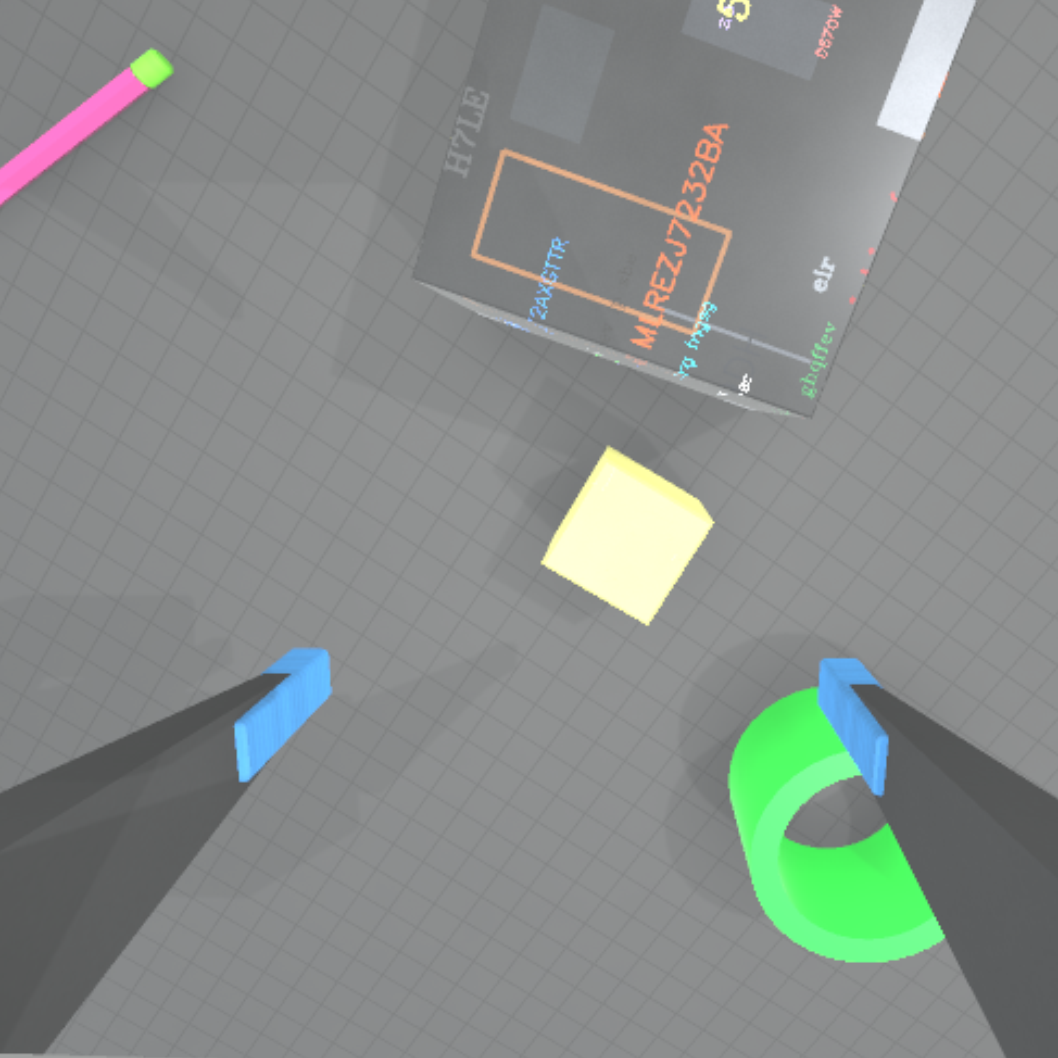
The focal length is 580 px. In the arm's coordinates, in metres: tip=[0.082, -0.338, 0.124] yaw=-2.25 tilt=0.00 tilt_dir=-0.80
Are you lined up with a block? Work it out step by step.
Block: pixel (628, 535)
Where the gripper would land: (593, 556)
Gap right in the picture ≈ 0.014 m
Gap up in the picture ≈ 0.008 m
Picture right, in the arm's axes = (cos(yaw), sin(yaw)) = (cos(-2.25), sin(-2.25)) = (-0.628, -0.778)
Picture up, in the arm's axes = (-sin(yaw), cos(yaw)) = (0.778, -0.628)
Move = gap right × picture right + gap up × picture up = 0.014 × (-0.628, -0.778) + 0.008 × (0.778, -0.628) = (-0.003, -0.016) m
Target = tip + move = (0.082, -0.338) + (-0.003, -0.016) = (0.079, -0.354) m
Distance to move = √((-0.003)² + (-0.016)²) = 0.016 m
Lined up (within 0.02 m)? 0.016 < 0.02, so yes
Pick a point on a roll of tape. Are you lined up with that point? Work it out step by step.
Roll of tape: pixel (820, 883)
Where the gripper would land: (593, 556)
Gap right in the picture ≈ 0.104 m
Gap up in the picture ≈ -0.161 m
Picture right, in the arm's axes = (cos(yaw), sin(yaw)) = (cos(-2.25), sin(-2.25)) = (-0.628, -0.778)
Picture up, in the arm's axes = (-sin(yaw), cos(yaw)) = (0.778, -0.628)
Move = gap right × picture right + gap up × picture up = 0.104 × (-0.628, -0.778) + (-0.161) × (0.778, -0.628) = (-0.191, 0.020) m
Target = tip + move = (0.082, -0.338) + (-0.191, 0.020) = (-0.109, -0.318) m
Distance to move = √((-0.191)² + 0.020²) = 0.192 m
Lined up (within 0.02 m)? 0.192 ≥ 0.02, so no
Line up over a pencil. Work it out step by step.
Pencil: pixel (61, 140)
Where the gripper would land: (593, 556)
Gap right in the picture ≈ -0.220 m
Gap up in the picture ≈ 0.161 m
Picture right, in the arm's axes = (cos(yaw), sin(yaw)) = (cos(-2.25), sin(-2.25)) = (-0.628, -0.778)
Picture up, in the arm's axes = (-sin(yaw), cos(yaw)) = (0.778, -0.628)
Move = gap right × picture right + gap up × picture up = -0.220 × (-0.628, -0.778) + 0.161 × (0.778, -0.628) = (0.263, 0.070) m
Target = tip + move = (0.082, -0.338) + (0.263, 0.070) = (0.345, -0.268) m
Distance to move = √(0.263² + 0.070²) = 0.272 m
Lined up before the move (within 0.02 m)? 0.272 ≥ 0.02, so no
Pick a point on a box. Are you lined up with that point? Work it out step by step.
Box: pixel (702, 122)
Where the gripper would land: (593, 556)
Gap right in the picture ≈ 0.032 m
Gap up in the picture ≈ 0.136 m
Picture right, in the arm's axes = (cos(yaw), sin(yaw)) = (cos(-2.25), sin(-2.25)) = (-0.628, -0.778)
Picture up, in the arm's axes = (-sin(yaw), cos(yaw)) = (0.778, -0.628)
Move = gap right × picture right + gap up × picture up = 0.032 × (-0.628, -0.778) + 0.136 × (0.778, -0.628) = (0.086, -0.110) m
Target = tip + move = (0.082, -0.338) + (0.086, -0.110) = (0.168, -0.448) m
Distance to move = √(0.086² + (-0.110)²) = 0.140 m
Lined up (within 0.02 m)? 0.140 ≥ 0.02, so no
